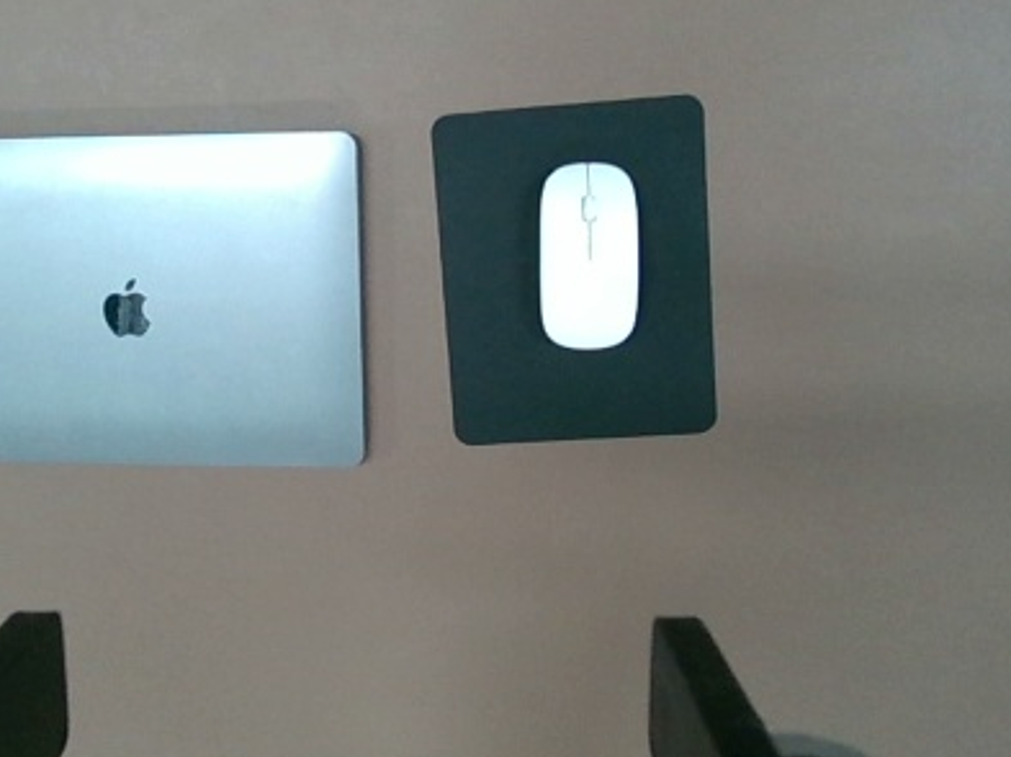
Input: If the white mouse is handed over to where the silver laptop sits, which way does it travel in the image, right or left?
Output: left
Input: Held up at the same distance, which would hide a smaller area of the wall behind it, the silver laptop or the white mouse?
Output: the white mouse
Input: Which would be easier to squeeze onto a nearly full shelf, the silver laptop or the white mouse?
Output: the white mouse
Input: Asked which side of the silver laptop the white mouse is on, which answer would be a lie, left or right?
Output: left
